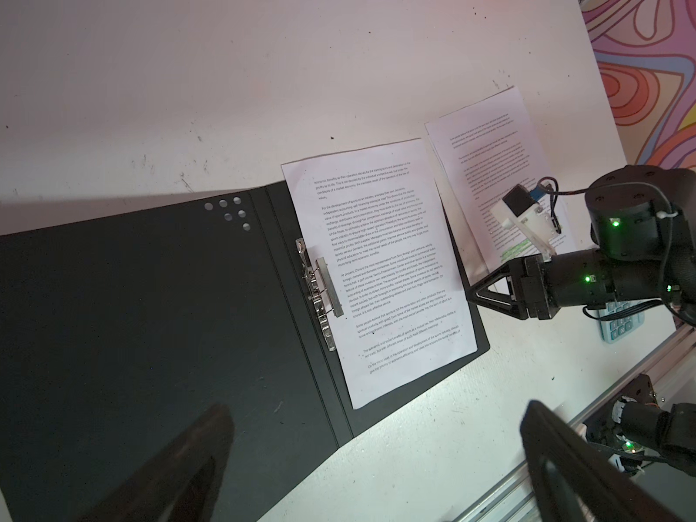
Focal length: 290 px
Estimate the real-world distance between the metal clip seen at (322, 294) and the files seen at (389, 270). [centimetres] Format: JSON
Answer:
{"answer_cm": 9.7}
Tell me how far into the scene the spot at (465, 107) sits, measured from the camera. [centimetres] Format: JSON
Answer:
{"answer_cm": 45.6}
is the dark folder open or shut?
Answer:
it's lying open on the table.
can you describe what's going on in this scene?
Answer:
a dark folder lies on a white table with printed paper on its right side, next to a metal clip. another printed sheet sits nearby, and a black robot arm with small green lights reaches in from the right. dark gripper fingers show at the bottom edge.
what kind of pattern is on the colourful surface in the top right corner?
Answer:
swirly, curvy multicoloured shapes
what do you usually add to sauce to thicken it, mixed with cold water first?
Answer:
cornstarch
